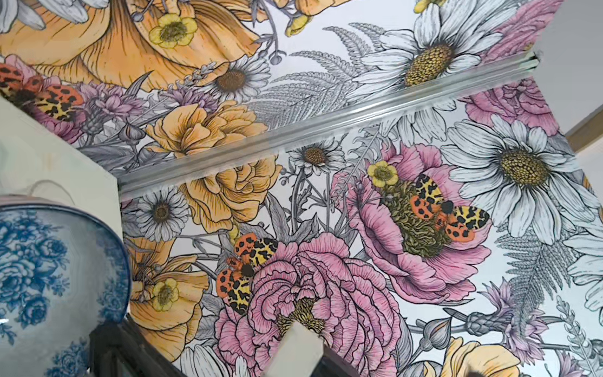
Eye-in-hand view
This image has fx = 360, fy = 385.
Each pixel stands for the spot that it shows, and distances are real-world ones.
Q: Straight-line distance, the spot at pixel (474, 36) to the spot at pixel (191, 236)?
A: 68.5 cm
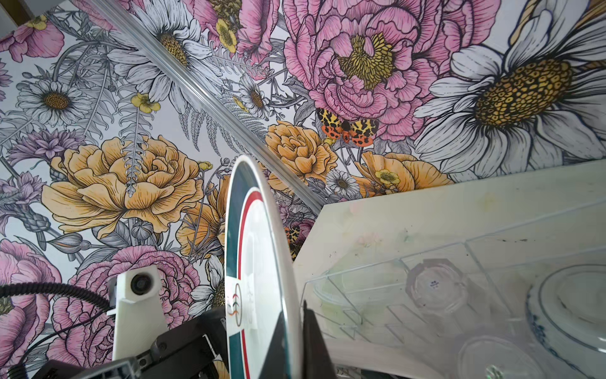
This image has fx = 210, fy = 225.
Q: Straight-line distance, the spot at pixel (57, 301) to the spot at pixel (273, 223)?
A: 74.5 cm
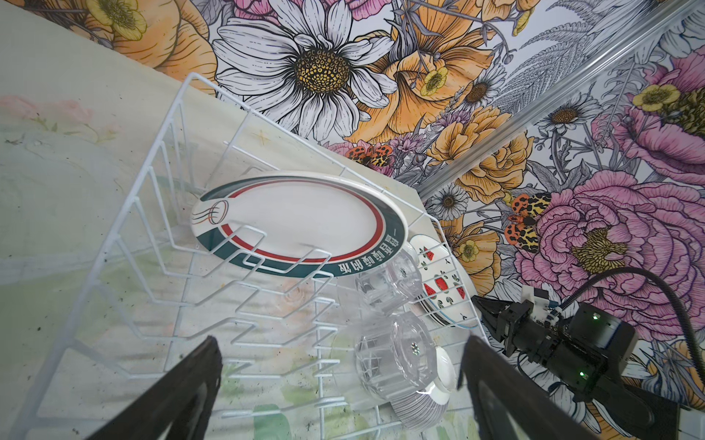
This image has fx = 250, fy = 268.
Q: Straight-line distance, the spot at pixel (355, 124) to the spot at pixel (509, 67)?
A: 37.8 cm
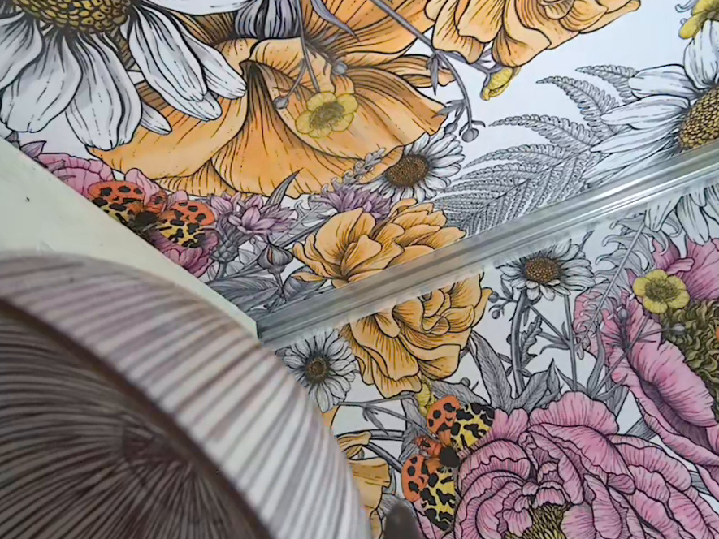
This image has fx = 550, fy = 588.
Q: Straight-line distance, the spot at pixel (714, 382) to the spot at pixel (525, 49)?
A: 44.4 cm
